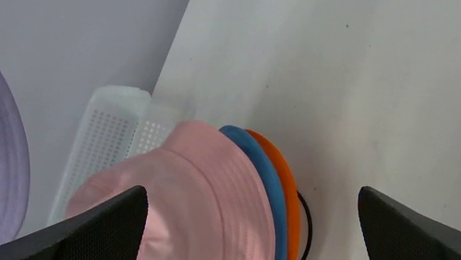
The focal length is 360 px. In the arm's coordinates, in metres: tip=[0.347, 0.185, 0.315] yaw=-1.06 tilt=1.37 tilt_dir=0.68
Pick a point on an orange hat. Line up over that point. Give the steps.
Orange hat: pixel (289, 204)
Going straight down, the gripper lands at: (449, 259)
Offset right in the image ~ -0.116 m
Offset up in the image ~ 0.055 m
Image right, in the arm's axes = (cos(yaw), sin(yaw)) = (cos(-1.06), sin(-1.06)) = (0.489, -0.872)
Image up, in the arm's axes = (-sin(yaw), cos(yaw)) = (0.872, 0.489)
Move = offset right * image right + offset up * image up = -0.116 * (0.489, -0.872) + 0.055 * (0.872, 0.489) = (-0.009, 0.128) m
Goal = tip + move = (0.347, 0.185) + (-0.009, 0.128) = (0.338, 0.313) m
Length of the move = sqrt((-0.009)**2 + 0.128**2) = 0.128 m
Already lined up (within 0.02 m)? 0.128 >= 0.02, so no
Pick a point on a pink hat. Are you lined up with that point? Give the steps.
Pink hat: pixel (192, 231)
Going straight down, the gripper lands at: (449, 259)
Offset right in the image ~ -0.154 m
Offset up in the image ~ 0.018 m
Image right, in the arm's axes = (cos(yaw), sin(yaw)) = (cos(-1.06), sin(-1.06)) = (0.489, -0.872)
Image up, in the arm's axes = (-sin(yaw), cos(yaw)) = (0.872, 0.489)
Move = offset right * image right + offset up * image up = -0.154 * (0.489, -0.872) + 0.018 * (0.872, 0.489) = (-0.060, 0.143) m
Goal = tip + move = (0.347, 0.185) + (-0.060, 0.143) = (0.287, 0.328) m
Length of the move = sqrt((-0.060)**2 + 0.143**2) = 0.155 m
Lined up (within 0.02 m)? 0.155 >= 0.02, so no
